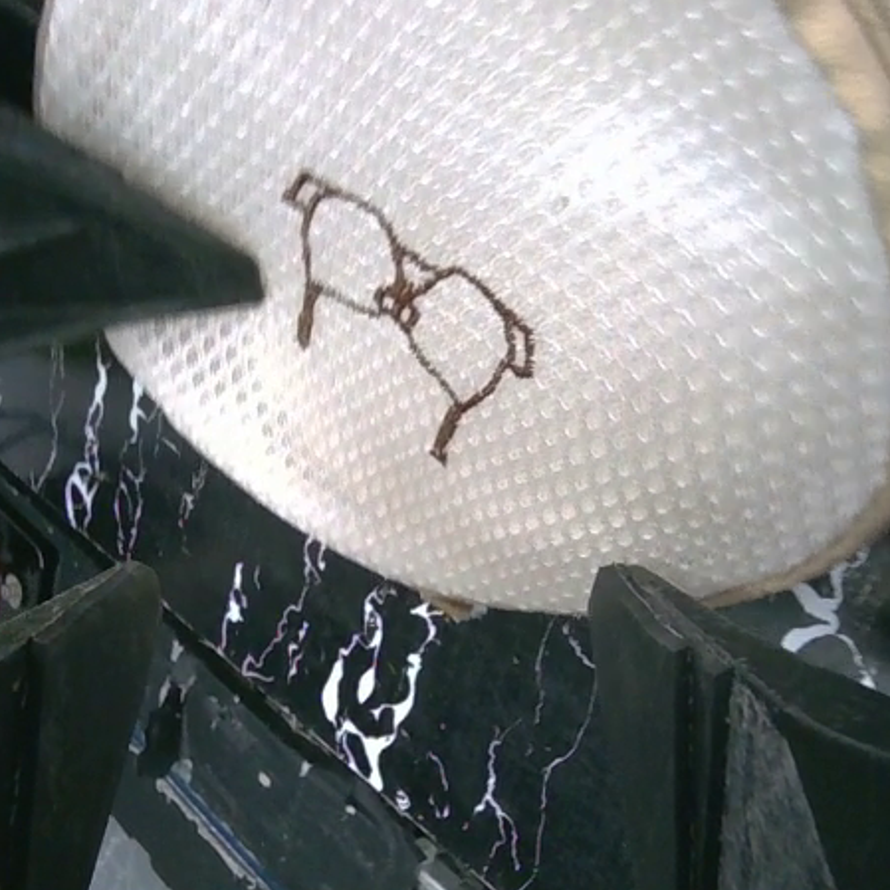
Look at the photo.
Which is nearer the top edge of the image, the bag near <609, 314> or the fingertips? the bag near <609, 314>
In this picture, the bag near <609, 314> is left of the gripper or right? right
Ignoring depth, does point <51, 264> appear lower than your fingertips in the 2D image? no
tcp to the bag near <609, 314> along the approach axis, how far 2.0 cm
